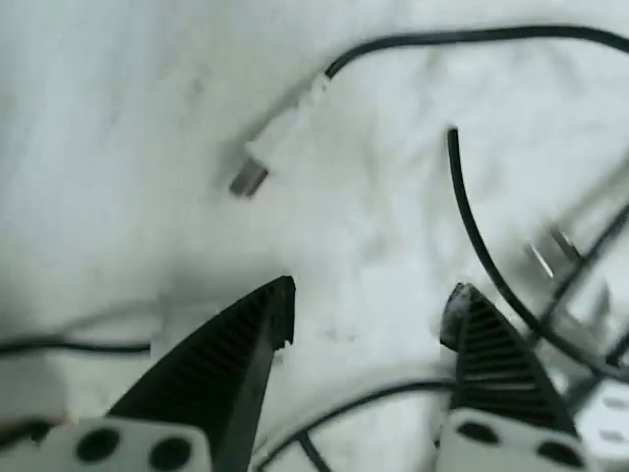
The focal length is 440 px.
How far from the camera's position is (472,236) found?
164 mm

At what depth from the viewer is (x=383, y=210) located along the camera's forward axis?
0.554ft

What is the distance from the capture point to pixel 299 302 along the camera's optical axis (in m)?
0.176

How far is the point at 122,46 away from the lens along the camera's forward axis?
170mm

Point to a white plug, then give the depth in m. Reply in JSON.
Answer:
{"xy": [284, 128], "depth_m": 0.168}

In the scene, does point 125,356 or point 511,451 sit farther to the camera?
point 125,356

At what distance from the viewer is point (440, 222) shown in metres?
0.167

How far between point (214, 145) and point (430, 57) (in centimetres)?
8.7

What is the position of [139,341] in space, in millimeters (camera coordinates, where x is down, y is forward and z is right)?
(43, 183, -76)

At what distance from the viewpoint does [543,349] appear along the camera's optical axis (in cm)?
16.0

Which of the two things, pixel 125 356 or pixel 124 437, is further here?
pixel 125 356

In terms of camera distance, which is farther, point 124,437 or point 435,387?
point 435,387

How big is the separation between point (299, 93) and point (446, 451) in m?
0.132

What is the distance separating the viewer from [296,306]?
17.6cm

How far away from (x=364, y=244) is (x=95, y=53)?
12.7cm

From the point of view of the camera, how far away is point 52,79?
0.173 m

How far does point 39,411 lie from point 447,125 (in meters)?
0.206

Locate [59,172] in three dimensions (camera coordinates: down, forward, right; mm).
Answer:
(-25, 178, -105)
